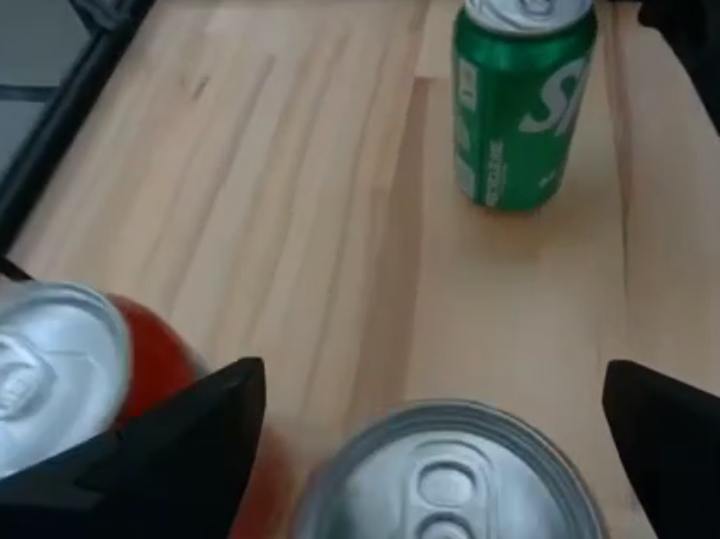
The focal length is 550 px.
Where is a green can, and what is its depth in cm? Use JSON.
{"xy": [526, 21], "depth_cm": 23.3}
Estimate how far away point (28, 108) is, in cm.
172.3
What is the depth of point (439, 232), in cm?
33.2
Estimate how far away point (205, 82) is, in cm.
42.8
